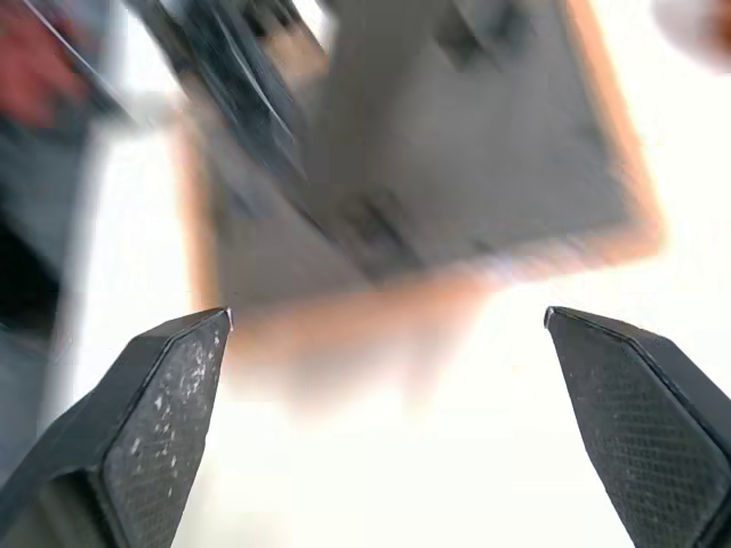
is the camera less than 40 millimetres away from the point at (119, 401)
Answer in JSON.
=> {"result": false}
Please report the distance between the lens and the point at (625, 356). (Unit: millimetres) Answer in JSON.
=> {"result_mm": 74}
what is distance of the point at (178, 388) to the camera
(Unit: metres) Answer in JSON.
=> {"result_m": 0.074}
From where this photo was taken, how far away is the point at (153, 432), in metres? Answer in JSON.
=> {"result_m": 0.065}
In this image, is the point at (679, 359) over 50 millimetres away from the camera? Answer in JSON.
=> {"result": true}
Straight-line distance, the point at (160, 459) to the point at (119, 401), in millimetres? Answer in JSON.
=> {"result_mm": 12}
